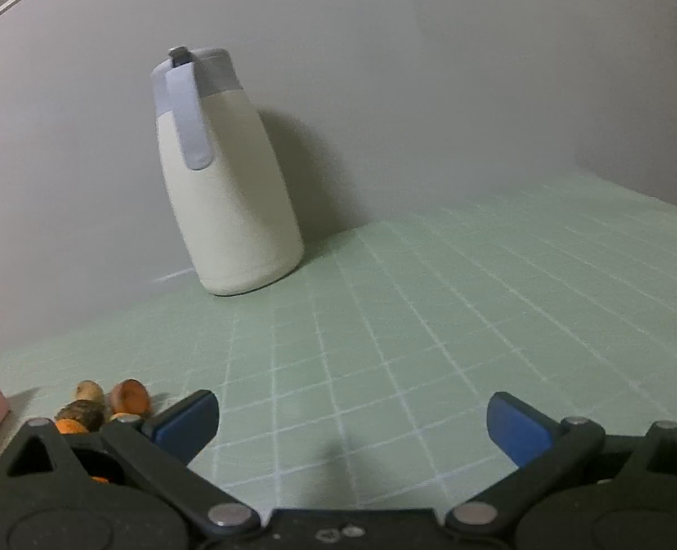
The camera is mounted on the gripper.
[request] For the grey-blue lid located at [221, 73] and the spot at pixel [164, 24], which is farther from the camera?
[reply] The spot at pixel [164, 24]
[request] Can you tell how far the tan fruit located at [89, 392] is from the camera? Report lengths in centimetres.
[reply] 28.2 centimetres
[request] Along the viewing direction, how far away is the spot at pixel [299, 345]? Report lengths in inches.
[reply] 12.1 inches
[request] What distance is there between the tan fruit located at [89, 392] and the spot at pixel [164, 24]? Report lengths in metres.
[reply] 0.462 metres
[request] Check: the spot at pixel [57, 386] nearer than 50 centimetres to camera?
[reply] Yes
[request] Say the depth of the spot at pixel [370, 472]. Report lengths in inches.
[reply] 7.0 inches
